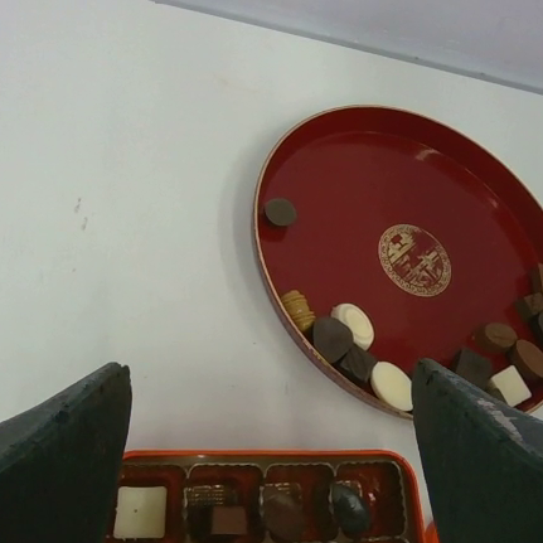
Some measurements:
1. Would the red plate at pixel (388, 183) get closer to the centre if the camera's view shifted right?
yes
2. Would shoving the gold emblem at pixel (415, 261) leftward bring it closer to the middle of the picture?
yes
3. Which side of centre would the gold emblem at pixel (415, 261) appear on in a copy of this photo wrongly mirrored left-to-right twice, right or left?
right
